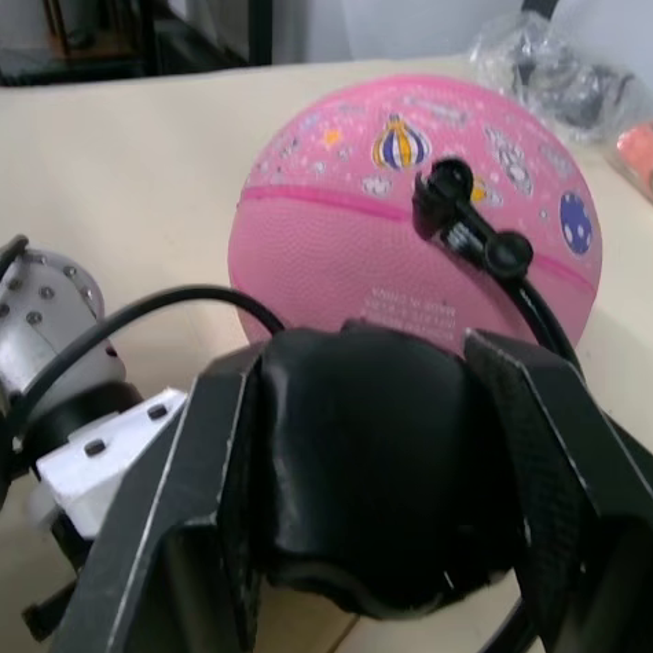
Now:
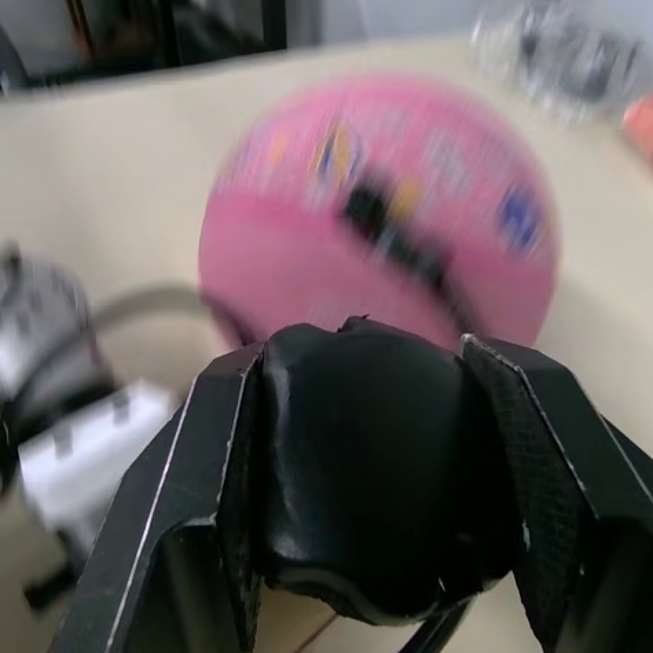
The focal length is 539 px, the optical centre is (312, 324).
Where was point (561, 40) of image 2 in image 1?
[556, 70]
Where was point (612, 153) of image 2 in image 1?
[606, 179]
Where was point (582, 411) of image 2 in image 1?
on the gripper
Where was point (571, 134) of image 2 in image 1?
hidden
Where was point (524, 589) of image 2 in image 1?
on the gripper
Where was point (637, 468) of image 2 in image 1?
on the gripper
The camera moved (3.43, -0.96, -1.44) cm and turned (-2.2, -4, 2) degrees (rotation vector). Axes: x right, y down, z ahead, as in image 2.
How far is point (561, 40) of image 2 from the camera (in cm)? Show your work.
Match in image 1: (556, 70)
Lens distortion: too large to triangulate
Depth ≈ 60.6 cm
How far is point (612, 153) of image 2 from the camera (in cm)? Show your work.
Match in image 1: (606, 179)
Lens distortion: too large to triangulate
Depth ≈ 54.2 cm
